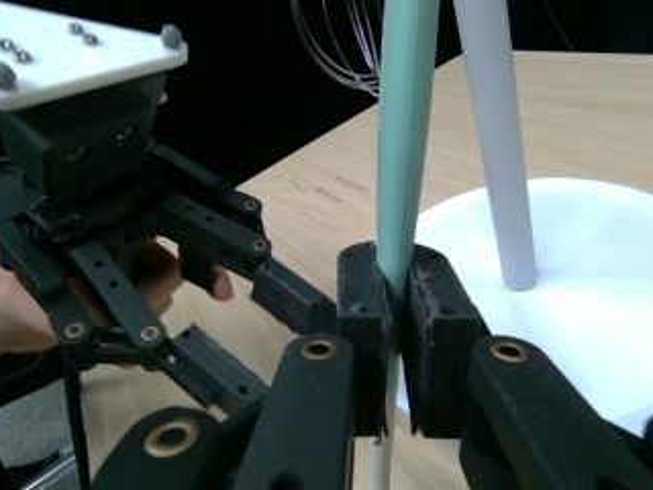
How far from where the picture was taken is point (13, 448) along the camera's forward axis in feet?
3.933

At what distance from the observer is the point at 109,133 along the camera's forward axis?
166 millimetres

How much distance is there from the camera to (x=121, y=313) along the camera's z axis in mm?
146

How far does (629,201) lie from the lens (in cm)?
27.1

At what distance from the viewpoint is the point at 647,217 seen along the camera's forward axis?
0.257 meters

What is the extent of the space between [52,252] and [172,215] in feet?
0.148

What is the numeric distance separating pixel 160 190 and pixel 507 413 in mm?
174

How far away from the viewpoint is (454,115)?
478 millimetres

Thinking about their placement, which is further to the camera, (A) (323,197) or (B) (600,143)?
(A) (323,197)

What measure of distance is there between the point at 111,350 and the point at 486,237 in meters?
0.234

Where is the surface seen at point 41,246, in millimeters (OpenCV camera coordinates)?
(-103, 0, 164)

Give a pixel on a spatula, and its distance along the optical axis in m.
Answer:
(405, 131), 0.074 m

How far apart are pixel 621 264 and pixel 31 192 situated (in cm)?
28.3

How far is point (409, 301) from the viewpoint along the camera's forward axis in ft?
0.283

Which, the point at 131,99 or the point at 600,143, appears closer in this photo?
the point at 131,99

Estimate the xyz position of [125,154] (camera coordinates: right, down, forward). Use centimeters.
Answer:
(-8.1, -3.7, 18.1)

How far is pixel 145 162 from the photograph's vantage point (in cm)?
19.5

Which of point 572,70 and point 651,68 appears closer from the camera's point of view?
point 651,68
